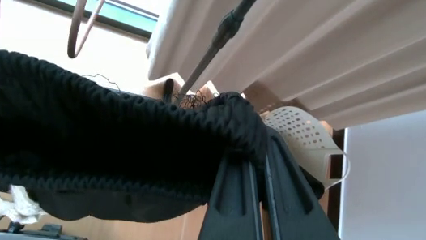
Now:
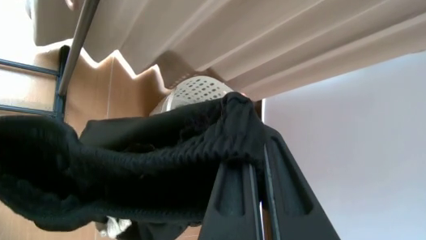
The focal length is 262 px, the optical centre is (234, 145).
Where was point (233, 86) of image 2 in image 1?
[316, 115]
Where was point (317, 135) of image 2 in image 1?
[410, 169]
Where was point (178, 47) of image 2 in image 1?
[266, 79]
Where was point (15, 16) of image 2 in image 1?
[135, 57]
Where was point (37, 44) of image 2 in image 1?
[150, 78]
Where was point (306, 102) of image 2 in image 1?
[396, 132]
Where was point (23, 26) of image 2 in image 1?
[140, 64]
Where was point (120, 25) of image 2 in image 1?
[218, 62]
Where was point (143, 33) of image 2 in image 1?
[237, 68]
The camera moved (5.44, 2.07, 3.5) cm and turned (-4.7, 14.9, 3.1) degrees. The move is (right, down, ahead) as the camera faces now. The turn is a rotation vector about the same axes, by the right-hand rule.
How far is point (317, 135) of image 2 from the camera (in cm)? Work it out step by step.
In image 1: (410, 169)
Lens distortion: small
Without the rotation = (410, 169) rotated by (4.7, -14.9, -3.1) degrees = (324, 139)
Parallax in x = 324 - 317 = 7 px, too small to triangulate
Estimated depth ≈ 134.3 cm
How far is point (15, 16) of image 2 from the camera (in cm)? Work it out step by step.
In image 1: (135, 57)
Lens distortion: too large to triangulate
Estimated depth ≈ 94.4 cm
